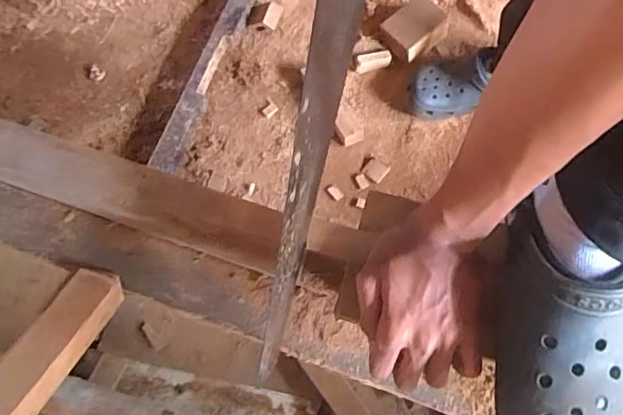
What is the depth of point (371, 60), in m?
1.025
